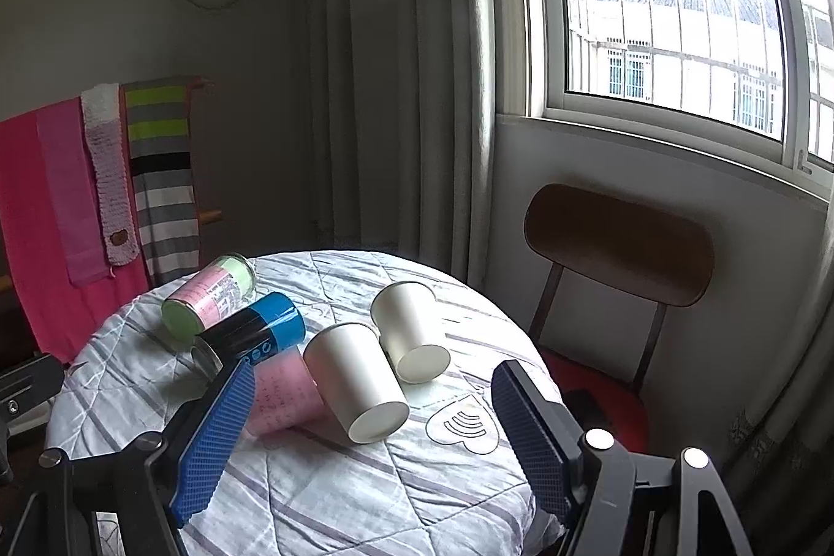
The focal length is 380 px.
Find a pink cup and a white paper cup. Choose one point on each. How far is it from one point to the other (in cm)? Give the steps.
Pink cup: pixel (287, 399), depth ≈ 27.5 cm
White paper cup: pixel (345, 360), depth ≈ 29.0 cm
Difference across the image ≈ 5.3 cm
Depth difference = 29.0 − 27.5 = 1.5 cm
Distance = √(difference across the image² + depth difference²) = √(5.3² + 1.5²) = 5.5 cm
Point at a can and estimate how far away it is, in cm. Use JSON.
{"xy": [223, 285], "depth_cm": 43.2}
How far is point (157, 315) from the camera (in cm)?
45.8
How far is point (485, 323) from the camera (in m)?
0.43
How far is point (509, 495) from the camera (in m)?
0.23
